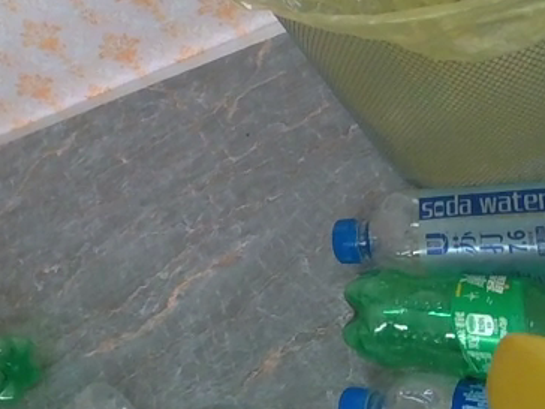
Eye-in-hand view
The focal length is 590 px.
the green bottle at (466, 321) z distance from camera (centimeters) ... 32.5
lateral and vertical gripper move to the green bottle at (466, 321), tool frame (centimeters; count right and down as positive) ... +15.1, +16.0
